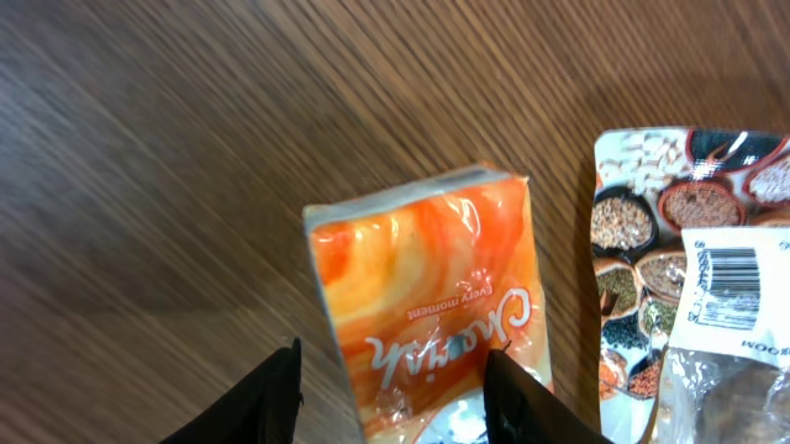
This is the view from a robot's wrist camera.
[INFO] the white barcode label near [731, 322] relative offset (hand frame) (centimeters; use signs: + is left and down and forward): [-9.3, -0.1, 1.6]
